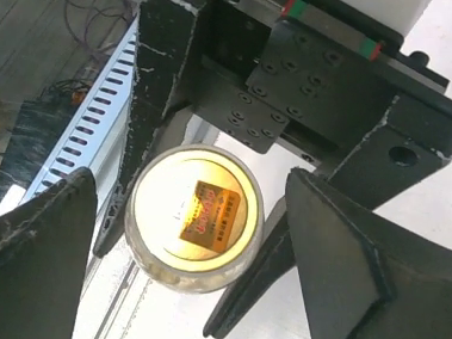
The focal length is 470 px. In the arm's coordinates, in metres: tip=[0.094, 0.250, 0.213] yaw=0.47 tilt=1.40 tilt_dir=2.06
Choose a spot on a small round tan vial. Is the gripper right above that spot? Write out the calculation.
Small round tan vial: pixel (196, 204)
Spot straight below the gripper: (191, 180)
Offset right in the image ≈ 0.002 m
Offset up in the image ≈ -0.011 m
Image right, in the arm's axes = (cos(yaw), sin(yaw)) = (cos(0.47), sin(0.47)) = (0.892, 0.453)
Image up, in the arm's axes = (-sin(yaw), cos(yaw)) = (-0.453, 0.892)
Move = offset right × image right + offset up × image up = 0.002 × (0.892, 0.453) + (-0.011) × (-0.453, 0.892) = (0.007, -0.009) m
Target = tip + move = (0.094, 0.250) + (0.007, -0.009) = (0.101, 0.241) m
Distance to move = √(0.007² + (-0.009)²) = 0.011 m
Lined up (within 0.02 m)? 0.011 < 0.02, so yes
